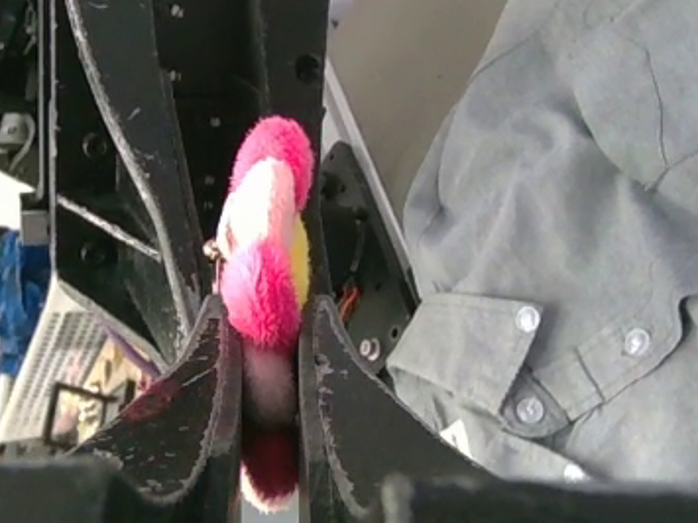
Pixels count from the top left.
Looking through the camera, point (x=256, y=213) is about 128 millimetres away.
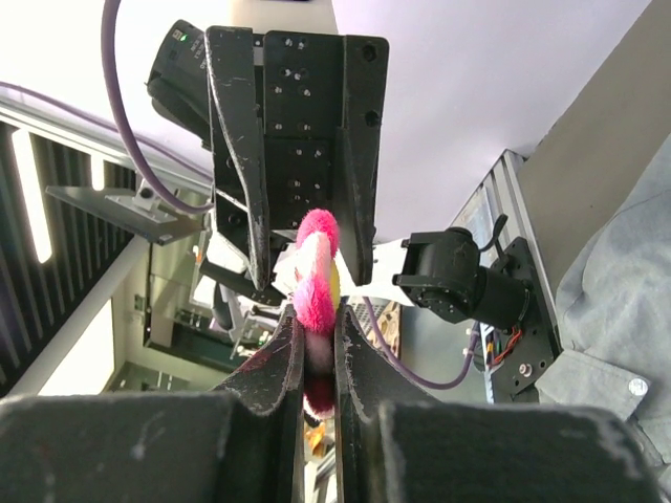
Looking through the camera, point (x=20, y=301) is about 3179 millimetres away.
